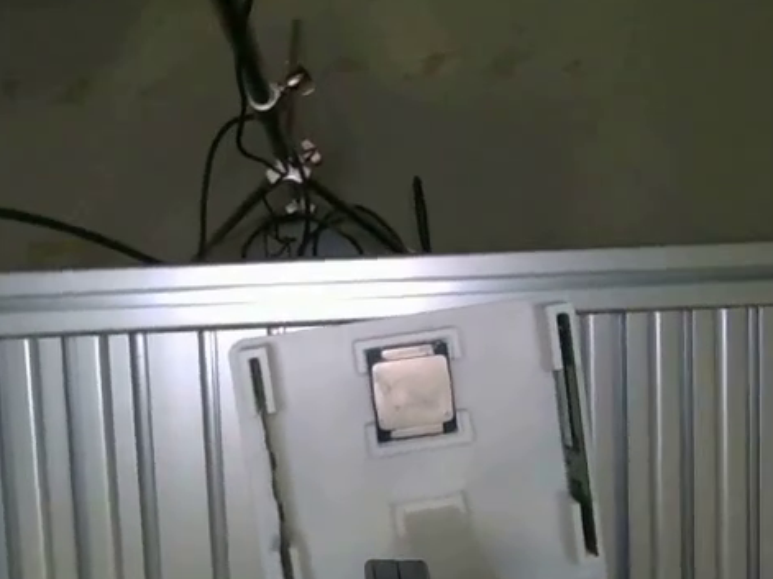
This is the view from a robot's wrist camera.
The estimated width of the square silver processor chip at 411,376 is 4.4 centimetres.
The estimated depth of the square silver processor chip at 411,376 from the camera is 35.3 centimetres.
